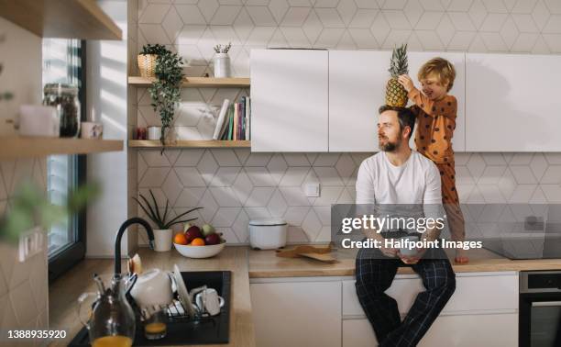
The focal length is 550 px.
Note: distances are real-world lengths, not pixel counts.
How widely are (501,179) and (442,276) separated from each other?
3.59ft

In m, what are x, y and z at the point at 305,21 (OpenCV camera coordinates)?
(0.15, -0.93, 3.37)

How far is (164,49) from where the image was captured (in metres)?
3.10

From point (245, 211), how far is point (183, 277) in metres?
0.92

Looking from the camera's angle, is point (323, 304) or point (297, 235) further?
point (297, 235)

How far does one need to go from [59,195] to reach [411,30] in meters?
2.26

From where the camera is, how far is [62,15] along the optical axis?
132 cm

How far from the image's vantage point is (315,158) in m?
3.42

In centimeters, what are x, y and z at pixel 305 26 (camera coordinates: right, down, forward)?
(15, -90, 337)

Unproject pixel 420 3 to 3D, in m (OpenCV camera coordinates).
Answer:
(0.87, -1.06, 3.44)

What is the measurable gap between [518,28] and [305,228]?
73.0 inches

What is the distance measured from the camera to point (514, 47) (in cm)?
351

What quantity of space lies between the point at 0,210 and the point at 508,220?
3.07m

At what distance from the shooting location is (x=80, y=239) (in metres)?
2.99

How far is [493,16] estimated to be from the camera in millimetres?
3488

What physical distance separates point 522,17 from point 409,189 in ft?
5.02

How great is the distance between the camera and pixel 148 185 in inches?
132

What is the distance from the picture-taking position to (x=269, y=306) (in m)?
2.78

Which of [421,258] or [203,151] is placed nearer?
[421,258]

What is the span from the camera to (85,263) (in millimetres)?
2926

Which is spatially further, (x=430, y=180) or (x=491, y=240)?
(x=491, y=240)
